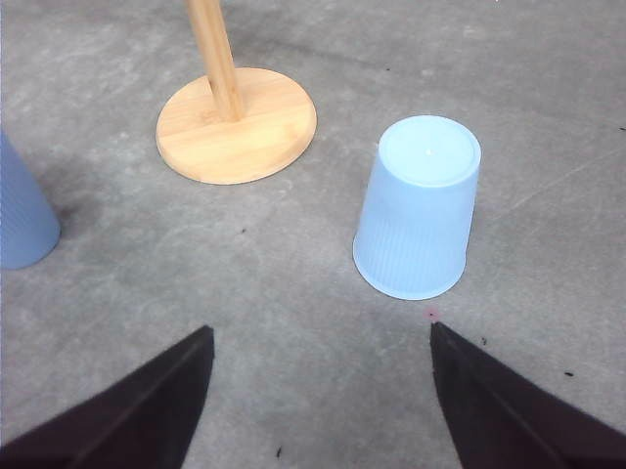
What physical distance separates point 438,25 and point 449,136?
31.4 cm

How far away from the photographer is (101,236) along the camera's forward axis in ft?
1.18

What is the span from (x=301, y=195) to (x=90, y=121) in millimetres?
236

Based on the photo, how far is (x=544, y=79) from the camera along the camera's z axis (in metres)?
0.44

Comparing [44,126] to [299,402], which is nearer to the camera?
[299,402]

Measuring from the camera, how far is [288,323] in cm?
30.7

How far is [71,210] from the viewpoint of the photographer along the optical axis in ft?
1.23

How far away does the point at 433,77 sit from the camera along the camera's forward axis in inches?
17.80

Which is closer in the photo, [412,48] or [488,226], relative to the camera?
[488,226]

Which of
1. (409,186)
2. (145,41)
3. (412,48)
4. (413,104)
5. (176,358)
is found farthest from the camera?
(145,41)

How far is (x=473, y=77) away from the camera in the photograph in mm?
449

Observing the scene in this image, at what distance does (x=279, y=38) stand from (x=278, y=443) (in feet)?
1.39

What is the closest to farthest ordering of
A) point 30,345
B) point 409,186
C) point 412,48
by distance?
point 409,186 → point 30,345 → point 412,48

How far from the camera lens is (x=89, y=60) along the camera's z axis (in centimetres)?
49.9

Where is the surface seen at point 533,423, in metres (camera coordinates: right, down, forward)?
(0.036, 0.033, 0.076)

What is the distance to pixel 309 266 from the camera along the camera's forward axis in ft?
1.09

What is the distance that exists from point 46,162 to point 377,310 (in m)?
0.33

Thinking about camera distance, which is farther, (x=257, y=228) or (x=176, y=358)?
(x=257, y=228)

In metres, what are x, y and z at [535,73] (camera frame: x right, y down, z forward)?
(0.215, -0.160, 0.447)

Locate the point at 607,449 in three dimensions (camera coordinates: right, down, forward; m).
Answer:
(0.044, 0.034, 0.068)

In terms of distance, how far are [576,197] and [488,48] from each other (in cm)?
20.9

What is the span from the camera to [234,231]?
0.35 metres

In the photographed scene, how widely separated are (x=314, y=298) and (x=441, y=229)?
0.11 meters
